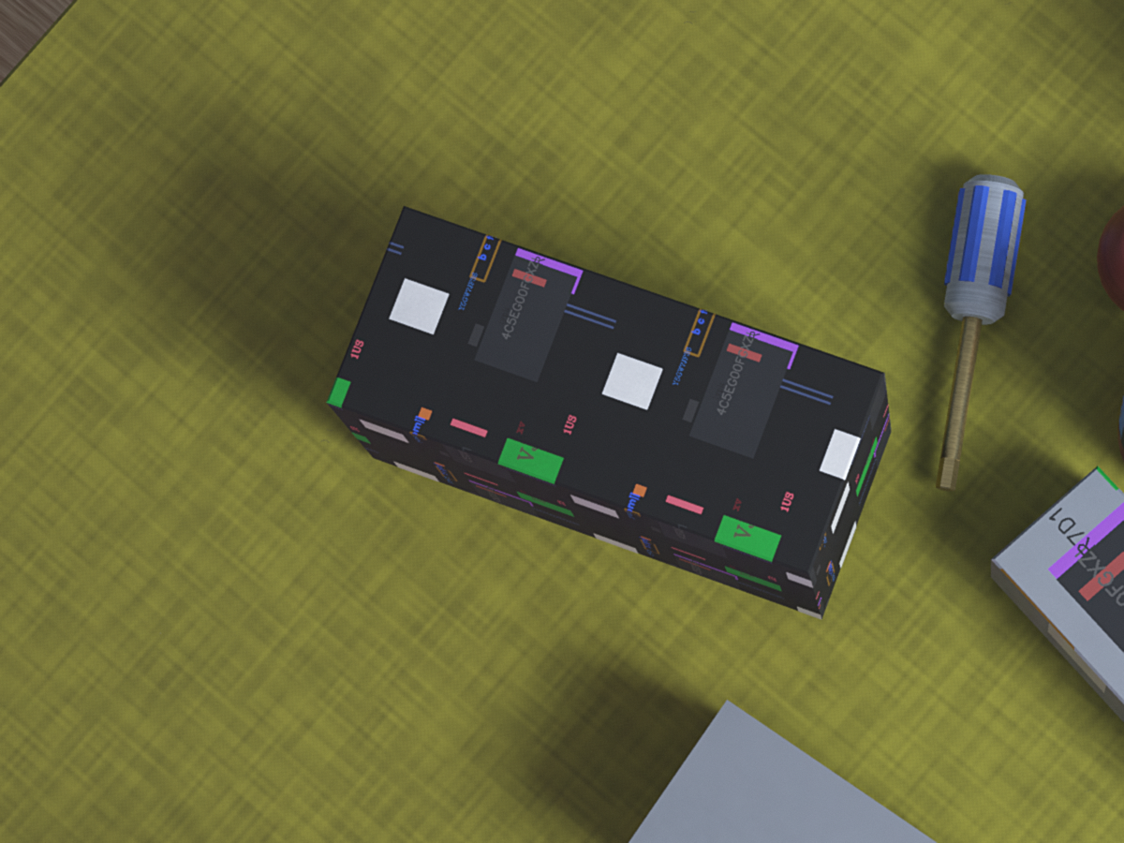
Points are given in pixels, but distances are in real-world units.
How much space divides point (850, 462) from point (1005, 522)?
0.105 m

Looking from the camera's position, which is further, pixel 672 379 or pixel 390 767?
pixel 390 767

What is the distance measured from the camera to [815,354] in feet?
3.767

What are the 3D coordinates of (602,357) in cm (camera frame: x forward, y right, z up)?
(115.5, 1.3, 2.0)

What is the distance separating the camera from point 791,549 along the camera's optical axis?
3.731 feet

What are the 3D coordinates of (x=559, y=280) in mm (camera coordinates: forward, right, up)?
(1162, -1, 44)

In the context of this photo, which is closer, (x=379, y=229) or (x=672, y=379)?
(x=672, y=379)

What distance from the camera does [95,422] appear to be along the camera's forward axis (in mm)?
1267

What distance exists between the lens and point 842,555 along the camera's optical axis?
4.001 feet

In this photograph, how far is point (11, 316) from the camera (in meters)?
1.278

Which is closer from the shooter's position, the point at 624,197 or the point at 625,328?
the point at 625,328

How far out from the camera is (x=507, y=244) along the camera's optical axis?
3.824 feet

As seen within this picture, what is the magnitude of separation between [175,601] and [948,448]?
26.2cm

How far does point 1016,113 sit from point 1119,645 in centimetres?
19.1

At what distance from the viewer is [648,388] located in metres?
1.152

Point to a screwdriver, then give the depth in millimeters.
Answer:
[977, 290], 1222 millimeters

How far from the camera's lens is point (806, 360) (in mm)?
1148

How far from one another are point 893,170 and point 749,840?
0.239 m
